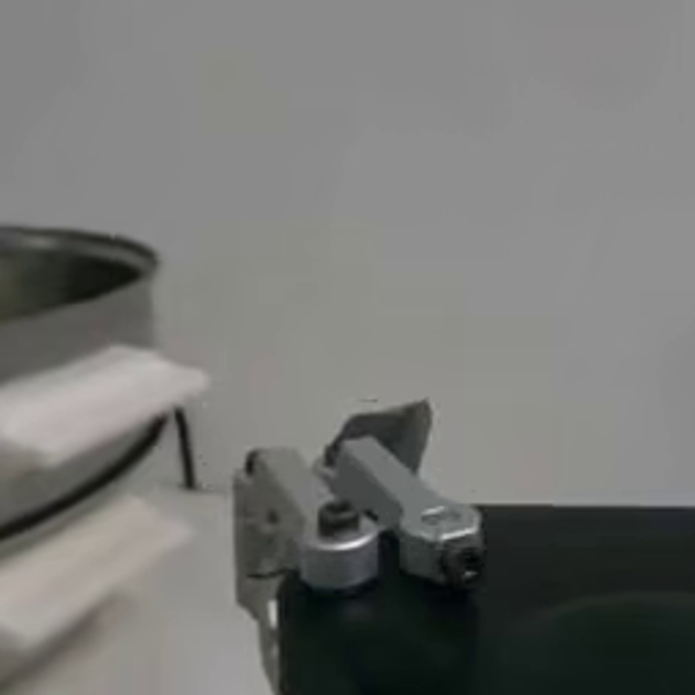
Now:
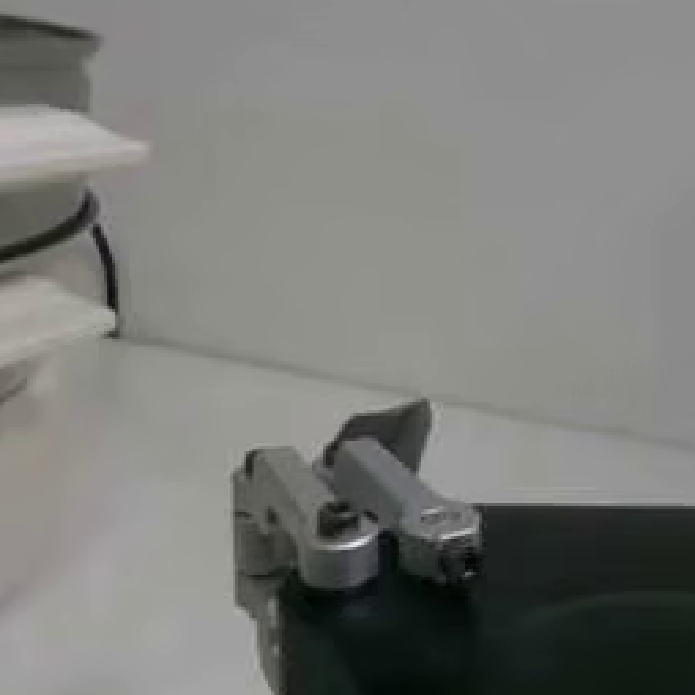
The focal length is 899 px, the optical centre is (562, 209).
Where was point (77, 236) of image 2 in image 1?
[160, 442]
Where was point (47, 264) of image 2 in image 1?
[136, 479]
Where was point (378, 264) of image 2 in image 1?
[432, 396]
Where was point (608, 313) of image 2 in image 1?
[654, 424]
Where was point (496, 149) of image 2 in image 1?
[530, 279]
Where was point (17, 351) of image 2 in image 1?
[115, 580]
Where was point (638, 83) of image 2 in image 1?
[657, 205]
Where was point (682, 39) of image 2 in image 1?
[694, 160]
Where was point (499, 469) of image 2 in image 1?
hidden
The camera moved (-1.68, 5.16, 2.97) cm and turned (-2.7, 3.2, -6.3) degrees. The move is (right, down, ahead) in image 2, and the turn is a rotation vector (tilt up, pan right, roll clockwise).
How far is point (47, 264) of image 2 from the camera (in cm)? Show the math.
Same point in image 1: (136, 479)
Lens distortion: small
Without the rotation = (136, 479) rotated by (2.7, -3.2, 6.3) degrees = (53, 389)
Parallax in y = 389 - 264 = 125 px
Pixels from centre = 389 - 209 = 180 px
Depth = (focal length * move down - pixels from centre * move ahead) / parallax = (899 * 5.16 - 180 * 2.97) / 125 = (4638.84 - 534.6) / 125 = 4104.24 / 125 = 32.8 cm
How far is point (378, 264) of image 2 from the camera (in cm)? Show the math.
Same point in image 1: (432, 396)
Lens distortion: small
Without the rotation = (432, 396) rotated by (2.7, -3.2, 6.3) degrees = (364, 336)
Parallax in y = 336 - 264 = 72 px
Pixels from centre = 336 - 209 = 127 px
Depth = (focal length * move down - pixels from centre * move ahead) / parallax = (899 * 5.16 - 127 * 2.97) / 72 = (4638.84 - 377.19) / 72 = 4261.65 / 72 = 59.2 cm
